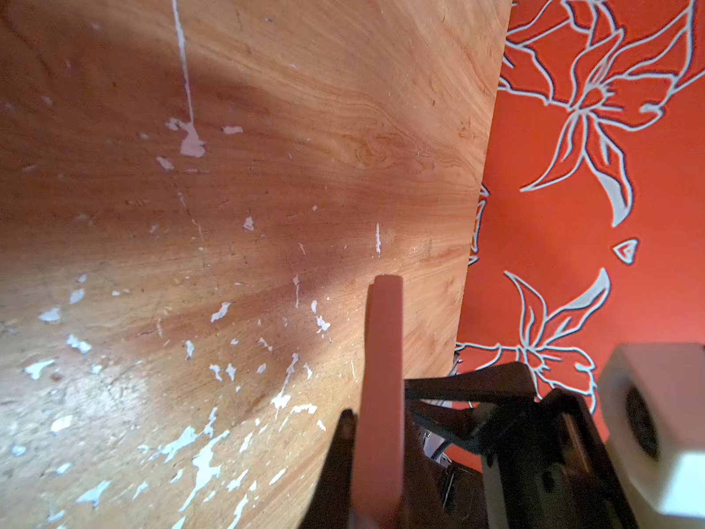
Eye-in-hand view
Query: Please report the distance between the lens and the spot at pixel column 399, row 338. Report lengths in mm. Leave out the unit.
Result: 85
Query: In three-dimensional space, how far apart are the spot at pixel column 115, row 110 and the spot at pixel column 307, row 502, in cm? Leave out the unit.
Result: 29.3
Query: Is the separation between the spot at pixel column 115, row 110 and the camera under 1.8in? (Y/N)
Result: N
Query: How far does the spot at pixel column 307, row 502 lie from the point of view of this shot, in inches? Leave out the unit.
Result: 10.5
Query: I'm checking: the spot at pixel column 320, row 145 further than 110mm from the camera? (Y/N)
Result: Y
